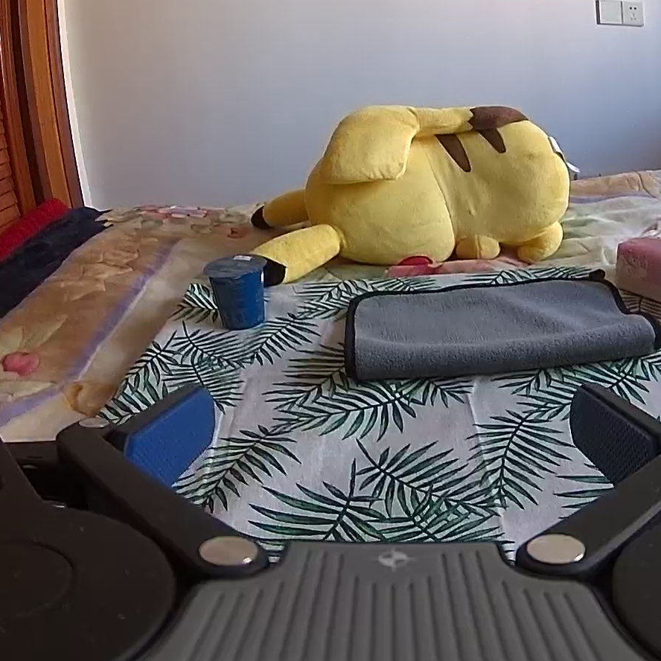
Operator: Moving the blue cup at (237, 292) toward the leaf-print cloth at (391, 459): is that a move to the left or to the right in this view? Answer in JSON.
Robot: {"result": "right"}
Operator: Quick one: the blue cup at (237, 292) narrower than 80 millimeters? Answer in JSON.
Robot: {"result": true}
Operator: Compared with the grey towel at (496, 327), which side is the leaf-print cloth at (391, 459) on in the image, left or right? Answer in JSON.
Robot: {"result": "left"}
Operator: quick depth q: does the blue cup at (237, 292) need to go farther from the cam or closer to the cam to get to the leaf-print cloth at (391, 459)? Answer in JSON.
Robot: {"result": "closer"}
Operator: With the leaf-print cloth at (391, 459) as the reference, is the grey towel at (496, 327) down or up on screen? Answer in JSON.
Robot: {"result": "up"}
